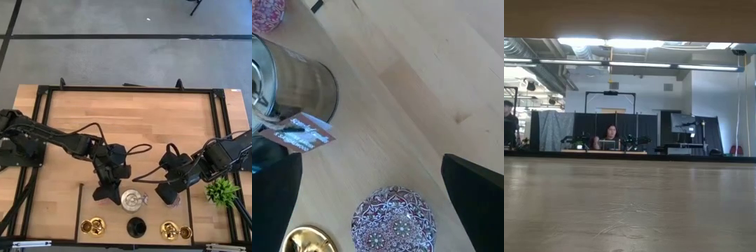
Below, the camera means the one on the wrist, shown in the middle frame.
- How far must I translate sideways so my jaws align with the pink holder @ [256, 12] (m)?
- Estimate: 0.106 m left.
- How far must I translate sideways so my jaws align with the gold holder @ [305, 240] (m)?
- Estimate: 0.060 m left.
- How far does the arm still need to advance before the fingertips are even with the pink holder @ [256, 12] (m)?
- About 0.150 m, forward only.
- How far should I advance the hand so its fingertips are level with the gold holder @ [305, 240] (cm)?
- 8.0 cm along the approach axis.
